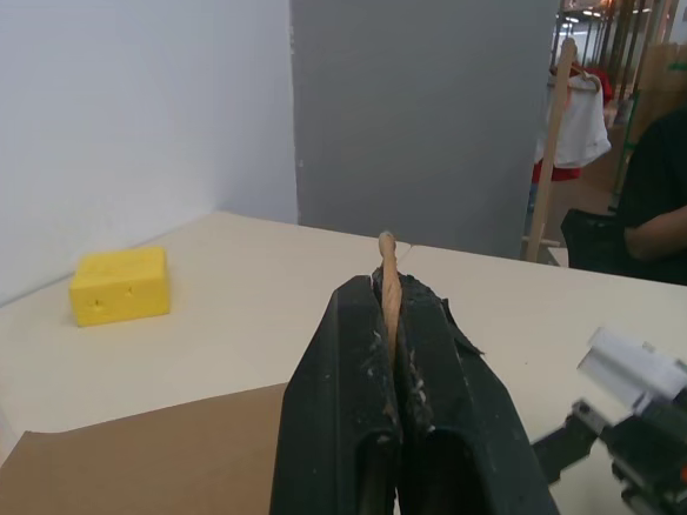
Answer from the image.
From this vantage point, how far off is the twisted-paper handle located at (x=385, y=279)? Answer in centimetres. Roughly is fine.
8
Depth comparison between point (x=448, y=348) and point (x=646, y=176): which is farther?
point (x=646, y=176)
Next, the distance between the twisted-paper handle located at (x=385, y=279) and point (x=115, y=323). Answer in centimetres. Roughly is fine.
53
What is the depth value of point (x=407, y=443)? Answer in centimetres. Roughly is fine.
6
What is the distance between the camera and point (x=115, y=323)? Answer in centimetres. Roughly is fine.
53
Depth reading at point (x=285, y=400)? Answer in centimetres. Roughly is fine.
6
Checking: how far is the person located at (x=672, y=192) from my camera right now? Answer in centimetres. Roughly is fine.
90
